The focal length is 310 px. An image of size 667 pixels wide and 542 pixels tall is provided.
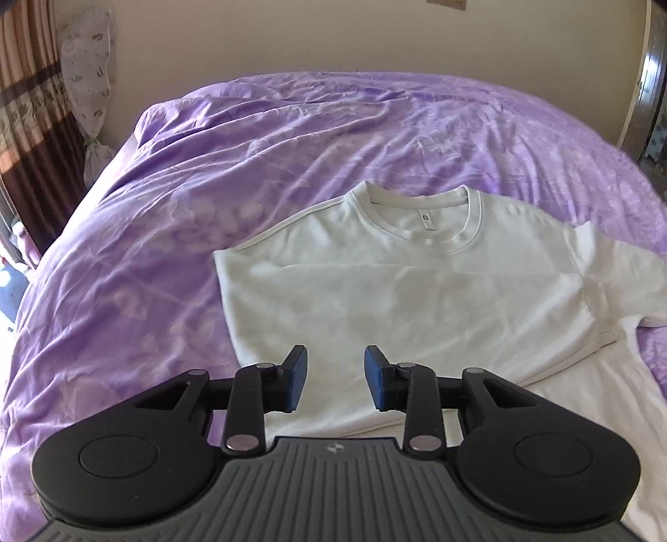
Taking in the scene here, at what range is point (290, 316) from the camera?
0.938ft

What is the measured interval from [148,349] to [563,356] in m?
0.415

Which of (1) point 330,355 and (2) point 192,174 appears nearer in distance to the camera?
(1) point 330,355

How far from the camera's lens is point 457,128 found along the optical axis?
0.607 meters

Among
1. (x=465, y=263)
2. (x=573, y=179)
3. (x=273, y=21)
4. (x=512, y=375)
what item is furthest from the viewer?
(x=273, y=21)

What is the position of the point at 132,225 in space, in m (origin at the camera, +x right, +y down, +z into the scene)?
(-0.241, -0.064, 0.311)

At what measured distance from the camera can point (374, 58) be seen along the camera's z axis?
138.7 centimetres

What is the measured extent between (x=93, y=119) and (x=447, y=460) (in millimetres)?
1918

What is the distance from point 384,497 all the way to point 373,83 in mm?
972

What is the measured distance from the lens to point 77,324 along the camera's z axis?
23.0 centimetres

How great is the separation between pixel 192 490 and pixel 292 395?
0.055 metres

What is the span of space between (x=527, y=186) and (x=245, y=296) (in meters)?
0.483

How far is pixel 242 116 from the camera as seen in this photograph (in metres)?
0.548

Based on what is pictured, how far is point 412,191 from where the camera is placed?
0.423 metres

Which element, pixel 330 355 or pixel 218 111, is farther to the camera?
pixel 218 111

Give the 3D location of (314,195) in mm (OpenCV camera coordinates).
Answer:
(-26, -109, 397)

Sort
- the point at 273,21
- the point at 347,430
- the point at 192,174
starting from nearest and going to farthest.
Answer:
the point at 347,430
the point at 192,174
the point at 273,21

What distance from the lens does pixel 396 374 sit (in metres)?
0.101

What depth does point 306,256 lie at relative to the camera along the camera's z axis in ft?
1.090

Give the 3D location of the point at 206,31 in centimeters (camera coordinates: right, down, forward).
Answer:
(-66.2, -127.3, 112.2)

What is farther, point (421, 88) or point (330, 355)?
point (421, 88)

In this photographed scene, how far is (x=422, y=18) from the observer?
47.79 inches

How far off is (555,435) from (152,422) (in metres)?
0.096
